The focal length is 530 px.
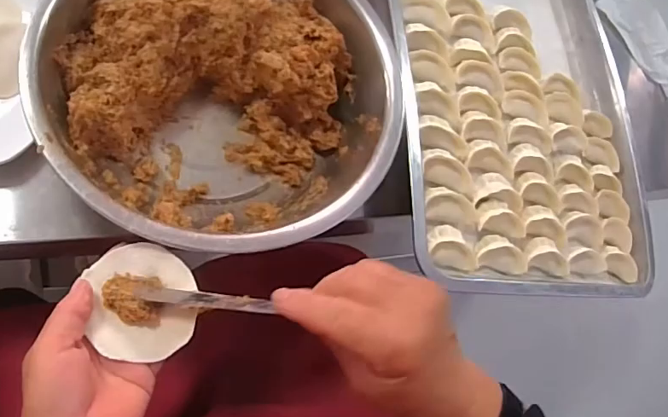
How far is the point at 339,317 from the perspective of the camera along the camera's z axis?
261 millimetres

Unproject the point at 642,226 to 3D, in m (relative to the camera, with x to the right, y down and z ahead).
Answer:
(0.369, 0.022, 0.538)

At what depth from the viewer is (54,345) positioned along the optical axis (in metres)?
0.241

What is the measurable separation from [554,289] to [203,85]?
1.196 ft

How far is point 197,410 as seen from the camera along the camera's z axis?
1.406 feet

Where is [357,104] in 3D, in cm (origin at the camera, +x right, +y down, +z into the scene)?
(2.1, -8.5, 42.8)

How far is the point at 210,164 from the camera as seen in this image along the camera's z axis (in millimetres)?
408

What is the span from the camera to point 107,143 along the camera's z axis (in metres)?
0.361

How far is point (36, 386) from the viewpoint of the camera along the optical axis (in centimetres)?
22.7

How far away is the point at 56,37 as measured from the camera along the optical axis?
326 mm

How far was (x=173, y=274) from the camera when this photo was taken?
29.9 centimetres

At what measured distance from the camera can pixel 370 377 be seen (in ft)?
0.884

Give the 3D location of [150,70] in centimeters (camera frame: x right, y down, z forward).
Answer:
(-13.2, -10.3, 36.0)
